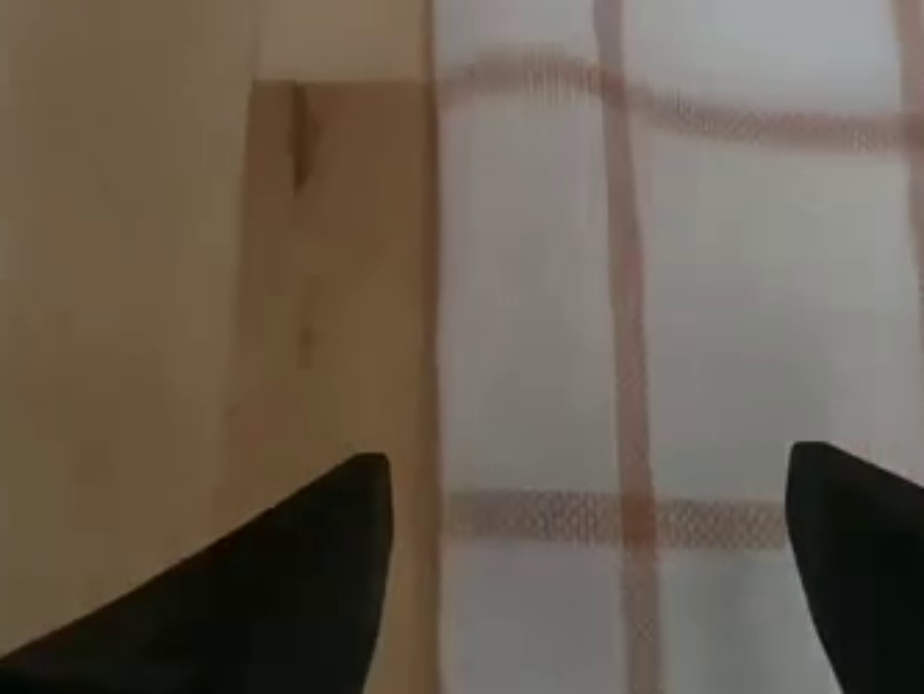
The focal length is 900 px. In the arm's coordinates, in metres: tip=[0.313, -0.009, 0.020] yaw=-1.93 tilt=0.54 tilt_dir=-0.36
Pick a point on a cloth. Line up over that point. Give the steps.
Cloth: at (922, 92)
Going straight down, the gripper lands at: (593, 486)
Offset right in the picture: about 0.054 m
Offset up in the picture: about 0.063 m
Picture right, in the arm's axes = (cos(yaw), sin(yaw)) = (cos(-1.93), sin(-1.93)) = (-0.352, -0.936)
Picture up, in the arm's axes = (-sin(yaw), cos(yaw)) = (0.936, -0.352)
Move = offset right * picture right + offset up * picture up = 0.054 * (-0.352, -0.936) + 0.063 * (0.936, -0.352) = (0.040, -0.073) m
Target = tip + move = (0.313, -0.009) + (0.040, -0.073) = (0.353, -0.082) m
Length of the move = sqrt(0.040^2 + (-0.073)^2) = 0.083 m
Already lined up (within 0.02 m)? 0.083 >= 0.02, so no
